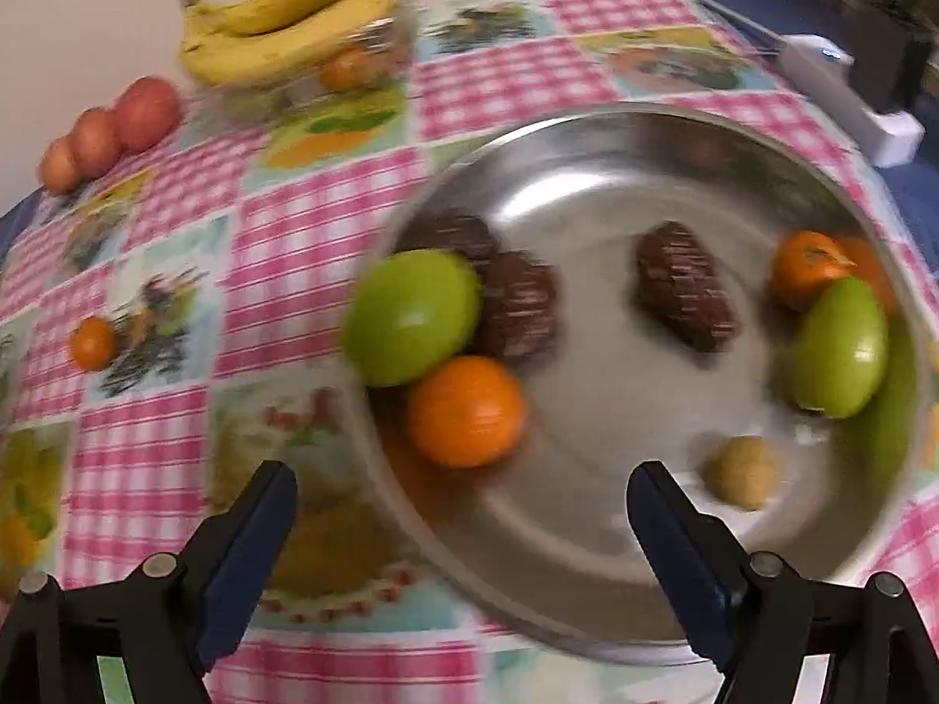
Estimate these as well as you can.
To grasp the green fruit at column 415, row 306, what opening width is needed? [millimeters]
50
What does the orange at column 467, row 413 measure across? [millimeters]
40
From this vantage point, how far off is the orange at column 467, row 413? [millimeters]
153
